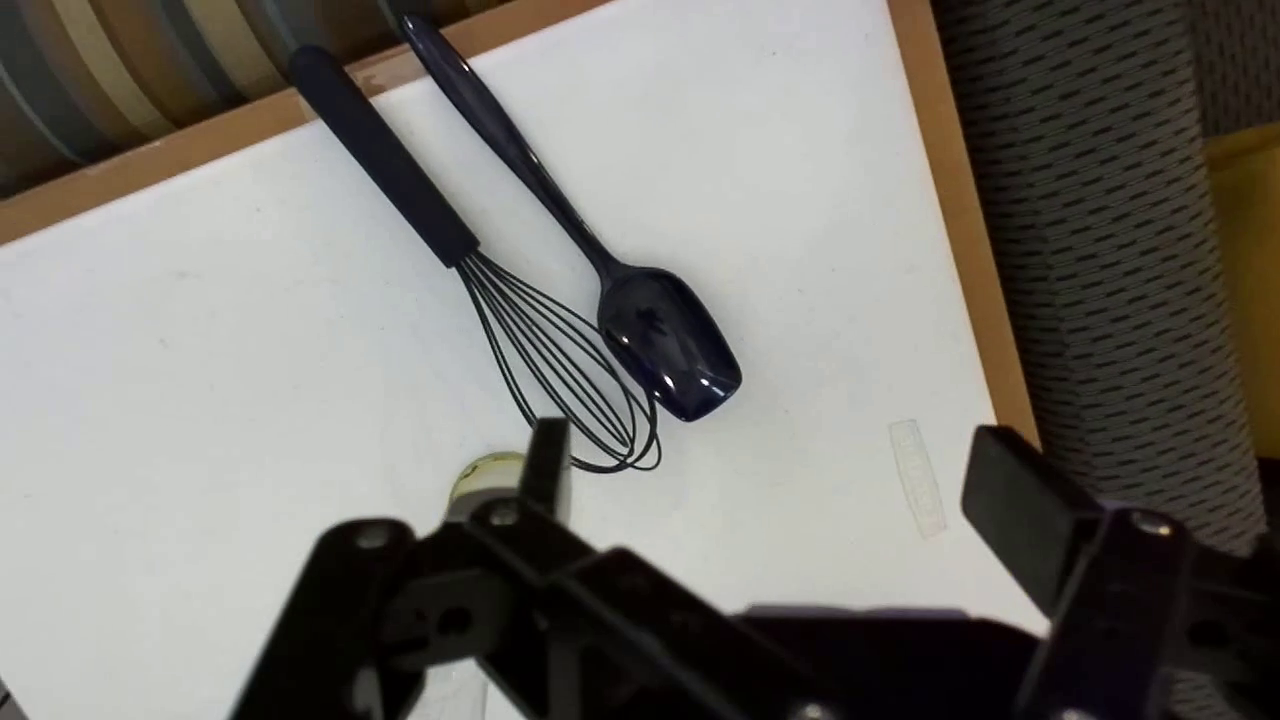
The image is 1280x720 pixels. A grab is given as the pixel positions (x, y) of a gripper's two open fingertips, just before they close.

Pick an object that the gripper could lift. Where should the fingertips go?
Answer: [[377, 211], [445, 160]]

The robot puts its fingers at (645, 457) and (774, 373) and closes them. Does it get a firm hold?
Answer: No

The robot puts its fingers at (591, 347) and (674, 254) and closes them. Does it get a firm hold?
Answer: Yes

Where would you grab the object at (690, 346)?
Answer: [[592, 364], [677, 245]]

